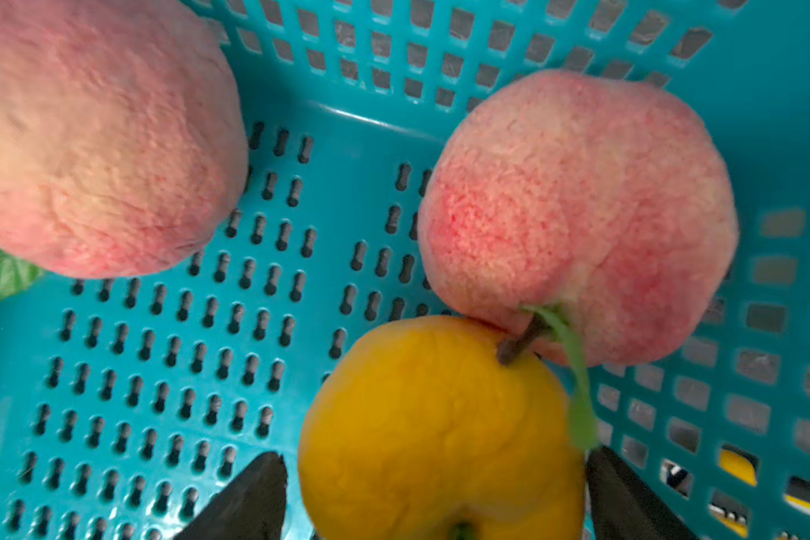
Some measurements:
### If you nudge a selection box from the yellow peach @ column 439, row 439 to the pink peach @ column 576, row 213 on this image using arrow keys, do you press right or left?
right

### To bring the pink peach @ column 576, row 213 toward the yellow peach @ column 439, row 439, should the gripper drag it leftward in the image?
yes

